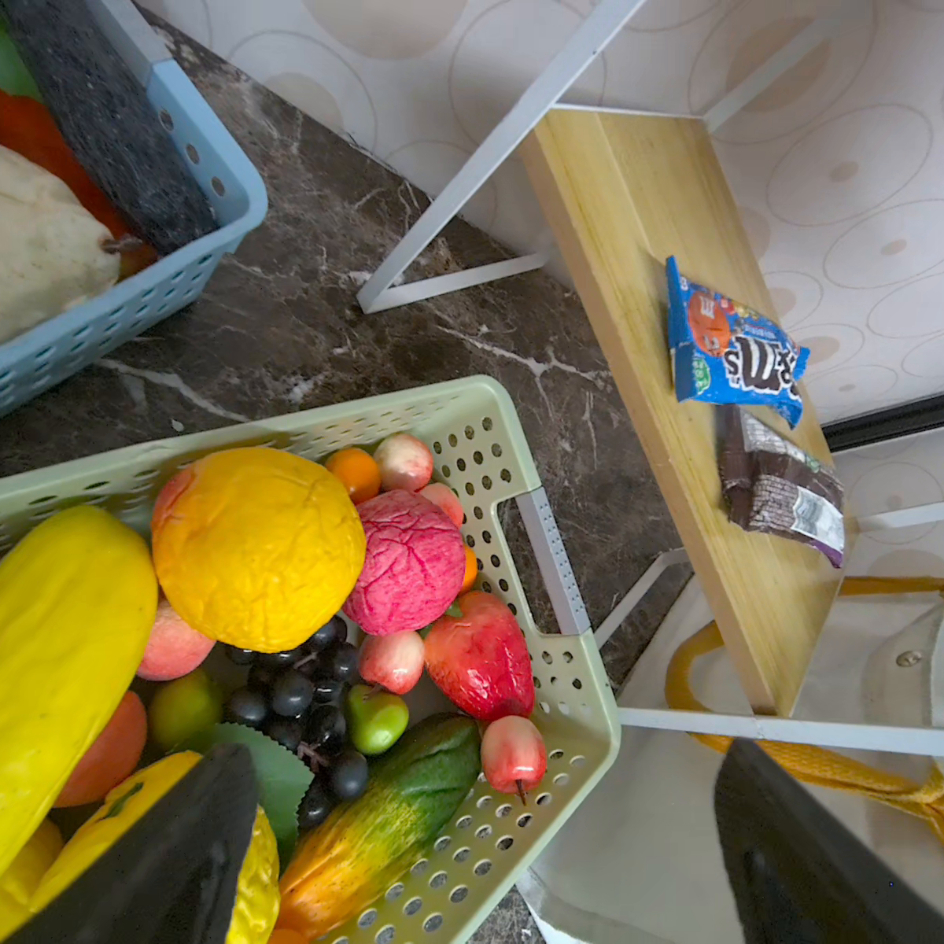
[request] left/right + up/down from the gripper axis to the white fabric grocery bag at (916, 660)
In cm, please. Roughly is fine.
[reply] right by 22 / down by 11
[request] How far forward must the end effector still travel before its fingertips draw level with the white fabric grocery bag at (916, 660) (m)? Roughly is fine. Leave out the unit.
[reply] 0.14
